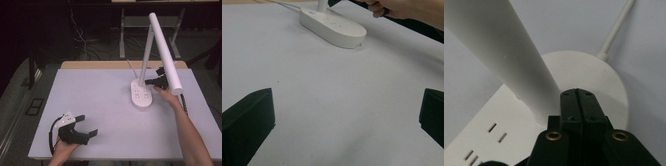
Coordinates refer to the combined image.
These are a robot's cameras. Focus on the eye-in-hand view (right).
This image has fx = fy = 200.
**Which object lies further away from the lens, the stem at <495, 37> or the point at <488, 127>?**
the point at <488, 127>

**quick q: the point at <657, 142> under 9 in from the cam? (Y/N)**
Y

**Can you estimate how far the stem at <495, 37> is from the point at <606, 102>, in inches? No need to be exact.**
3 in

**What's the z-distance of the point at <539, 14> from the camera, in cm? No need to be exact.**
24 cm

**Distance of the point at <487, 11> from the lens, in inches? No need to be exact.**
2 in

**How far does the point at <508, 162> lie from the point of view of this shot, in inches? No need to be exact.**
5 in

